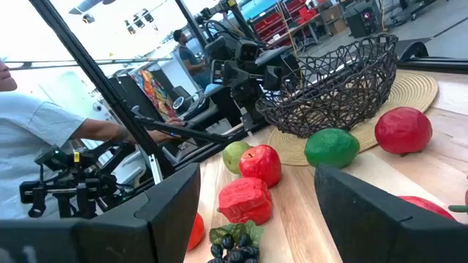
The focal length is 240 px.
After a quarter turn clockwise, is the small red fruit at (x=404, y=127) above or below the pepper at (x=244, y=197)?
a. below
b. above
a.
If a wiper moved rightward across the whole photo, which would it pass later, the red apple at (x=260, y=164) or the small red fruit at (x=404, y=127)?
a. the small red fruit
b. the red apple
a.
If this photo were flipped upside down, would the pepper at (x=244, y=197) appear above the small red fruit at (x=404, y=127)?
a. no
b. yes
b.
